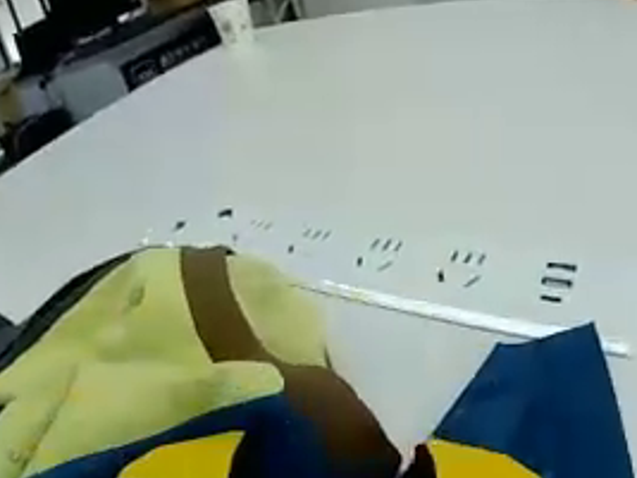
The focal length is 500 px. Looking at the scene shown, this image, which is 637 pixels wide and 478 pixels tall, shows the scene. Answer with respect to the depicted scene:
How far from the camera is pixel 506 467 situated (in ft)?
0.30

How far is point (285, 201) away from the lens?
324 mm

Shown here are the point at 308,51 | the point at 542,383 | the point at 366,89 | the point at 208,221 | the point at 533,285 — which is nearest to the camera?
the point at 542,383

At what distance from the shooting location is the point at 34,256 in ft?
1.20

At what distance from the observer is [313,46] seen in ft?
2.26

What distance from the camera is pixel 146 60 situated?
6.886 ft

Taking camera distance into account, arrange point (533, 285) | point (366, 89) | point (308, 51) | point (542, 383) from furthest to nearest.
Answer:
point (308, 51) → point (366, 89) → point (533, 285) → point (542, 383)

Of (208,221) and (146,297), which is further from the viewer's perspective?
(208,221)

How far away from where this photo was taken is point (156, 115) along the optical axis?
606 millimetres

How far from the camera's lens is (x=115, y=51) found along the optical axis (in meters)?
1.99

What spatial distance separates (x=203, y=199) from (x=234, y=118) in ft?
0.56

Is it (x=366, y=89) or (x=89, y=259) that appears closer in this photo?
(x=89, y=259)

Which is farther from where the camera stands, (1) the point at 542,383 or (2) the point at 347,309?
(2) the point at 347,309

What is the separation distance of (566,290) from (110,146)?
0.52 m

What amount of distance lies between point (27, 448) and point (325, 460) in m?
0.11

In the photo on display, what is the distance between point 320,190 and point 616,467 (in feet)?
0.81

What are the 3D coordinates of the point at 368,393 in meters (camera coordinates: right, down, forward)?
(0.019, 0.058, 0.182)

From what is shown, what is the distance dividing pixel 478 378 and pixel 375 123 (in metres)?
0.27

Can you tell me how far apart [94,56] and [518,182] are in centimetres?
223.4

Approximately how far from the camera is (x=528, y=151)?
0.29 meters

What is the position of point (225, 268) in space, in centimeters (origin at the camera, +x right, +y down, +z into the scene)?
(-3.7, 1.2, 20.1)

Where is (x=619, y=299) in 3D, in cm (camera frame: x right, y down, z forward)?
(12.3, 2.6, 17.9)

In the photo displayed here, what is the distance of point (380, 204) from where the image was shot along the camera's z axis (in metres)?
0.29
